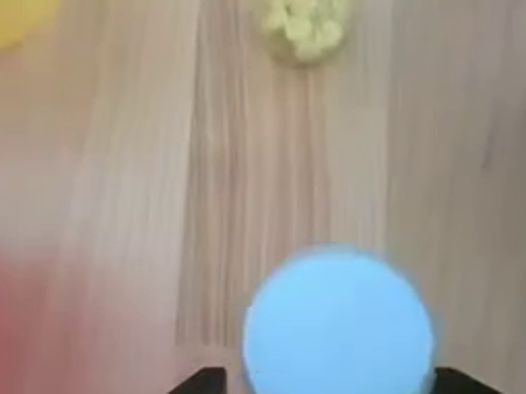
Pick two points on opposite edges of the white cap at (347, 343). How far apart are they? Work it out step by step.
Physical span ≈ 2.8 cm
Opposite edges: (244, 343), (434, 343)
Span in the image = 434 − 244 = 190 px
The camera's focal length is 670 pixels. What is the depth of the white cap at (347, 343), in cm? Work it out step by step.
Distance = focal length × physical span ÷ span in the image = 670 × 2.8 ÷ 190 = 9.9 cm
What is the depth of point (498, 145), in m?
0.157
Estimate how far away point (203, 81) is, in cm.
15.9
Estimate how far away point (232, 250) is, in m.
0.155
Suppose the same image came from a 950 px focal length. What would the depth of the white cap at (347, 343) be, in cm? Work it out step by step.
Distance = focal length × physical span ÷ span in the image = 950 × 2.8 ÷ 190 = 14.0 cm
